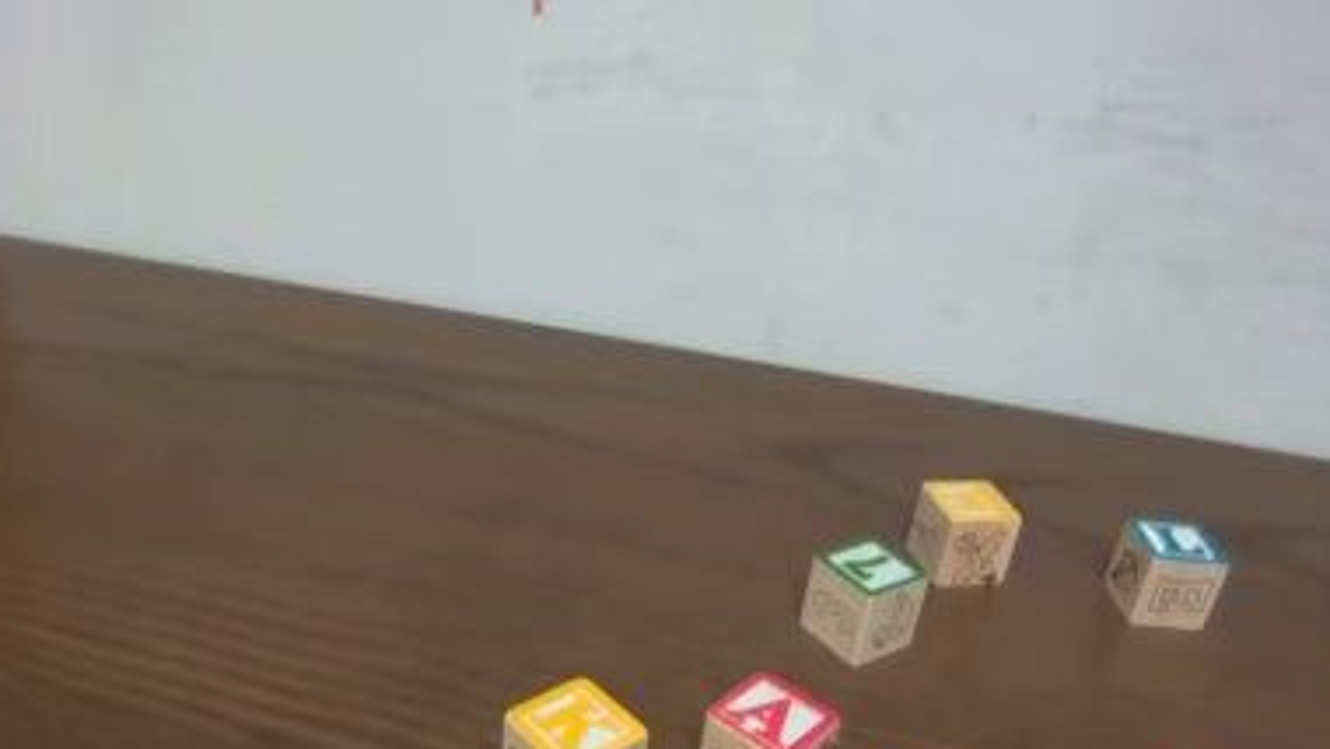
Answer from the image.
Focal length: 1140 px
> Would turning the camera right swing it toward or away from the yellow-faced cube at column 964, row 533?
Toward
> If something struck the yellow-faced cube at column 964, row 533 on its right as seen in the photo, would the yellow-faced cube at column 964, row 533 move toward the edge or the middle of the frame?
The middle
